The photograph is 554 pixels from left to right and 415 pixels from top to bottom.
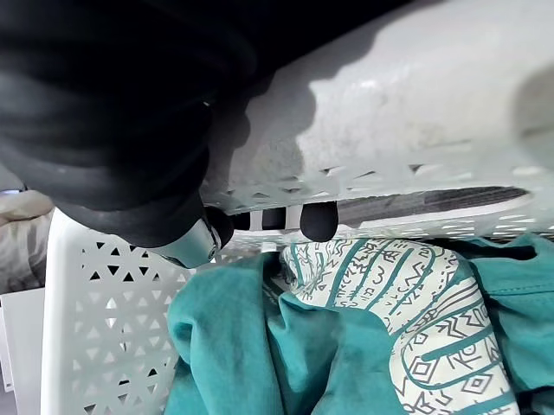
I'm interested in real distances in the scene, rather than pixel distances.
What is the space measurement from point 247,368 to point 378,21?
16.1 centimetres

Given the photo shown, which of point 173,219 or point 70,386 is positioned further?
point 70,386

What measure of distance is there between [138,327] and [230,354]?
6.0cm

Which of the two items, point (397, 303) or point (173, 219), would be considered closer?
point (173, 219)

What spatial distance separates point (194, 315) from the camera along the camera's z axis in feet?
0.522

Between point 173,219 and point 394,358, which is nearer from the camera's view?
point 173,219

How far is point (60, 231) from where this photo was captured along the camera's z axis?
14.4 cm

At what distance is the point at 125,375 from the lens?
0.520ft

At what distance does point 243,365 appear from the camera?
14.9 centimetres

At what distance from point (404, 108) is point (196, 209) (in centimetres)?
5.5

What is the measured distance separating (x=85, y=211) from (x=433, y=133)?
0.249 feet

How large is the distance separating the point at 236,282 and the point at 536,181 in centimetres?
14.7

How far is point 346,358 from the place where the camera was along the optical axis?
15.0 cm

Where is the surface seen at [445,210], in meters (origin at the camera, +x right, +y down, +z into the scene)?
(0.072, -0.003, 0.107)

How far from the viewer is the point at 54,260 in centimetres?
14.2

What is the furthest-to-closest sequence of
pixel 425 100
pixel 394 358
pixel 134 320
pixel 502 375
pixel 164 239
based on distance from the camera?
pixel 134 320 → pixel 394 358 → pixel 502 375 → pixel 164 239 → pixel 425 100

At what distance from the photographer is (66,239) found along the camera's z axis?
0.143m

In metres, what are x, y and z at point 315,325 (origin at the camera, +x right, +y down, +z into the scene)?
(0.027, 0.065, 0.156)

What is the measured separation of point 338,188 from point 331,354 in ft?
0.399

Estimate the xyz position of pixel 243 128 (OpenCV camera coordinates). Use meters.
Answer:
(-0.007, -0.022, 0.066)

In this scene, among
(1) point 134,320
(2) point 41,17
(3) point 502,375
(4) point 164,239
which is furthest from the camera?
(1) point 134,320

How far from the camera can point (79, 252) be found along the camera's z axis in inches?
5.70

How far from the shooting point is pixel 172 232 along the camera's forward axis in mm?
71
